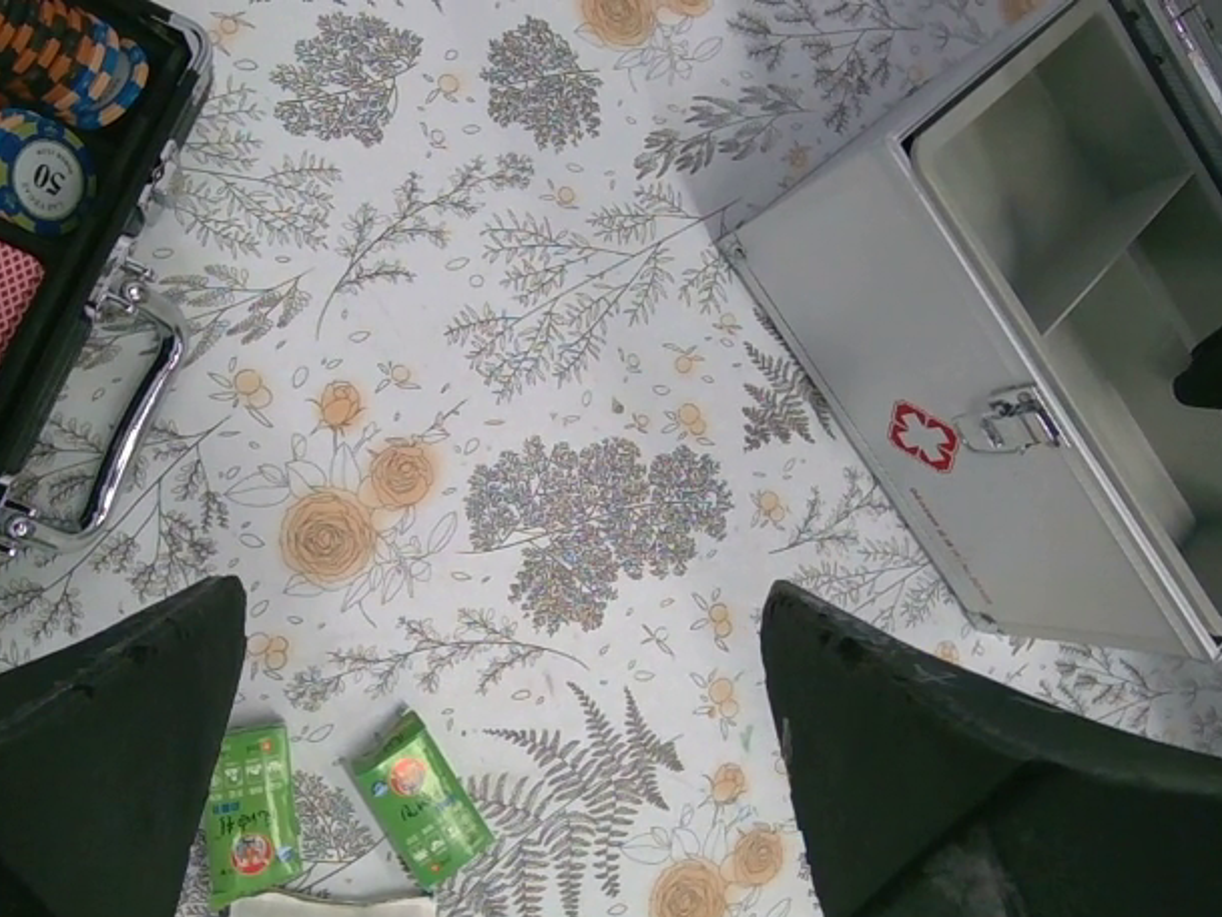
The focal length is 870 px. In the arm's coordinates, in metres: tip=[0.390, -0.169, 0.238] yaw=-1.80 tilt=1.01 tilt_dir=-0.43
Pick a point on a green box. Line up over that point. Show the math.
Green box: pixel (406, 781)
Where the gripper would land: (341, 590)
Offset right in the picture ≈ 0.025 m
Offset up in the picture ≈ -0.076 m
Picture right, in the arm's axes = (cos(yaw), sin(yaw)) = (cos(-1.80), sin(-1.80)) = (-0.227, -0.974)
Picture up, in the arm's axes = (-sin(yaw), cos(yaw)) = (0.974, -0.227)
Move = offset right · picture right + offset up · picture up = 0.025 · (-0.227, -0.974) + (-0.076) · (0.974, -0.227) = (-0.080, -0.007) m
New position = tip + move = (0.390, -0.169) + (-0.080, -0.007) = (0.310, -0.176) m
Length of the move = √((-0.080)² + (-0.007)²) = 0.080 m
Lined up before the move (within 0.02 m)? 0.080 ≥ 0.02, so no
